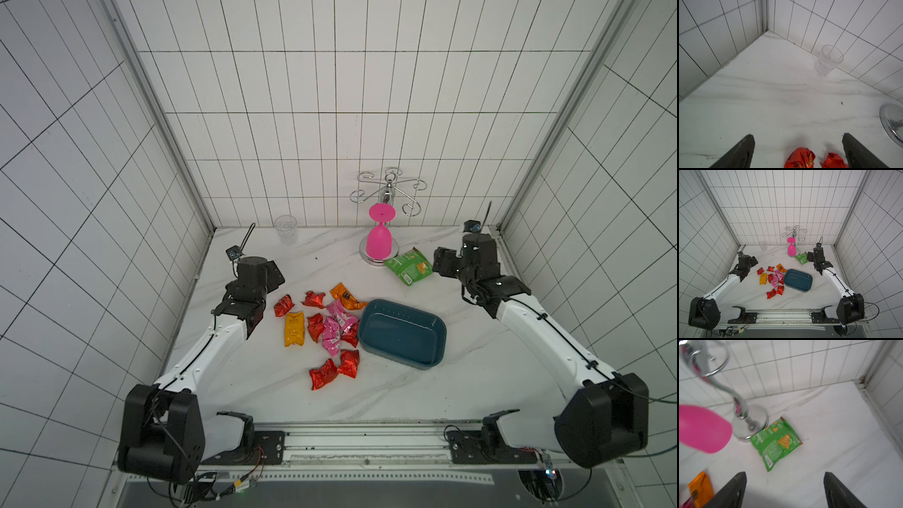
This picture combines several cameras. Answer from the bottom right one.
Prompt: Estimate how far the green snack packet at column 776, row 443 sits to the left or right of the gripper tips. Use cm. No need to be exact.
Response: My estimate is 3 centimetres left.

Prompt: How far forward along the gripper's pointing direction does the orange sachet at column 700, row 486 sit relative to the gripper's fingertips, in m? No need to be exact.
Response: Approximately 0.13 metres.

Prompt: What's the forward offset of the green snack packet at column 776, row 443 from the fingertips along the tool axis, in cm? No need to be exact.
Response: About 18 centimetres, forward only.

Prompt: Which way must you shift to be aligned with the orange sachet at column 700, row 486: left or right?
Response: Left!

